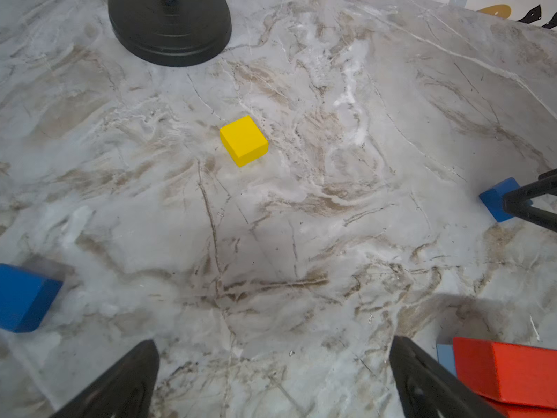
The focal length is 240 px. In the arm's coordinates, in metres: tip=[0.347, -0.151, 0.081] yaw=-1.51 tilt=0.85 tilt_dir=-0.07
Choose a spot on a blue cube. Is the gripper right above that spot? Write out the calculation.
Blue cube: pixel (11, 303)
Going straight down, the gripper lands at: (257, 341)
Offset right in the image ~ -0.145 m
Offset up in the image ~ 0.023 m
Image right, in the arm's axes = (cos(yaw), sin(yaw)) = (cos(-1.51), sin(-1.51)) = (0.061, -0.998)
Image up, in the arm's axes = (-sin(yaw), cos(yaw)) = (0.998, 0.061)
Move = offset right * image right + offset up * image up = -0.145 * (0.061, -0.998) + 0.023 * (0.998, 0.061) = (0.014, 0.146) m
Goal = tip + move = (0.347, -0.151) + (0.014, 0.146) = (0.361, -0.005) m
Distance to move = sqrt(0.014**2 + 0.146**2) = 0.147 m
Lined up (within 0.02 m)? 0.147 >= 0.02, so no
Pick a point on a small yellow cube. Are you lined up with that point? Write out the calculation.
Small yellow cube: pixel (246, 144)
Going straight down, the gripper lands at: (257, 341)
Offset right in the image ~ -0.014 m
Offset up in the image ~ 0.138 m
Image right, in the arm's axes = (cos(yaw), sin(yaw)) = (cos(-1.51), sin(-1.51)) = (0.061, -0.998)
Image up, in the arm's axes = (-sin(yaw), cos(yaw)) = (0.998, 0.061)
Move = offset right * image right + offset up * image up = -0.014 * (0.061, -0.998) + 0.138 * (0.998, 0.061) = (0.137, 0.022) m
Goal = tip + move = (0.347, -0.151) + (0.137, 0.022) = (0.484, -0.129) m
Distance to move = sqrt(0.137**2 + 0.022**2) = 0.139 m
Lined up (within 0.02 m)? 0.139 >= 0.02, so no
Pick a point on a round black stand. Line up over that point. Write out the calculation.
Round black stand: pixel (174, 32)
Going straight down, the gripper lands at: (257, 341)
Offset right in the image ~ -0.085 m
Offset up in the image ~ 0.247 m
Image right, in the arm's axes = (cos(yaw), sin(yaw)) = (cos(-1.51), sin(-1.51)) = (0.061, -0.998)
Image up, in the arm's axes = (-sin(yaw), cos(yaw)) = (0.998, 0.061)
Move = offset right * image right + offset up * image up = -0.085 * (0.061, -0.998) + 0.247 * (0.998, 0.061) = (0.241, 0.100) m
Goal = tip + move = (0.347, -0.151) + (0.241, 0.100) = (0.588, -0.051) m
Distance to move = sqrt(0.241**2 + 0.100**2) = 0.261 m
Lined up before moving (within 0.02 m)? 0.261 >= 0.02, so no
